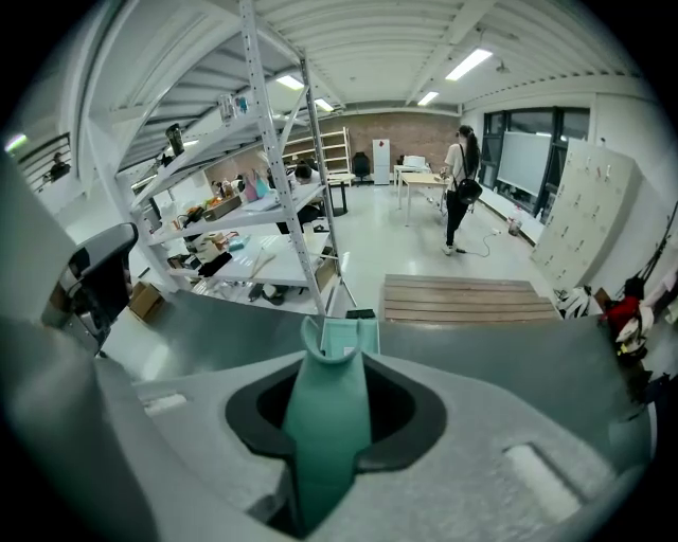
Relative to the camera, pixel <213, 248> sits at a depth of 1.22 m.
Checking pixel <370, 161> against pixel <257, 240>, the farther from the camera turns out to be pixel <370, 161>.
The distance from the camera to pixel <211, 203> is 1.12 m.
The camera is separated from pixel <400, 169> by 3.40 m.
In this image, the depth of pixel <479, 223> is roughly 2.44 m.
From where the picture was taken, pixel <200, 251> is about 1.17 m away.
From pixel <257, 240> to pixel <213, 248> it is 0.42 m.
